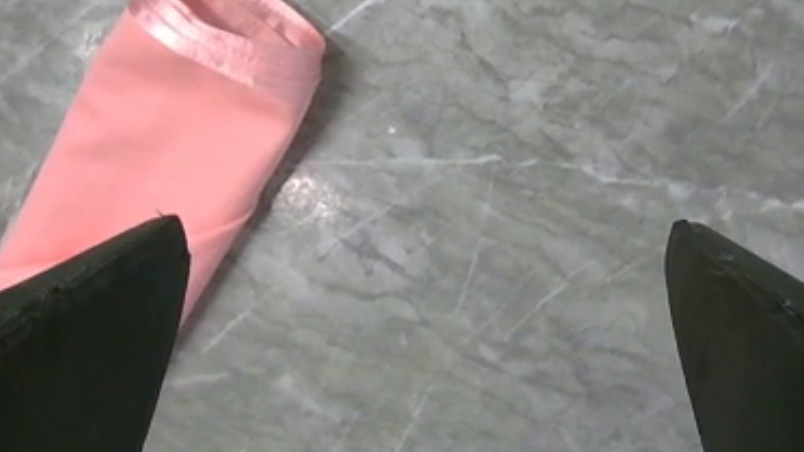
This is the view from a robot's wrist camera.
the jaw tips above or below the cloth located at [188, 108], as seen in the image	below
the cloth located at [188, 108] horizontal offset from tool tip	0.102 metres to the left
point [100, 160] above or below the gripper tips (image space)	above
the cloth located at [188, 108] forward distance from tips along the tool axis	0.145 metres
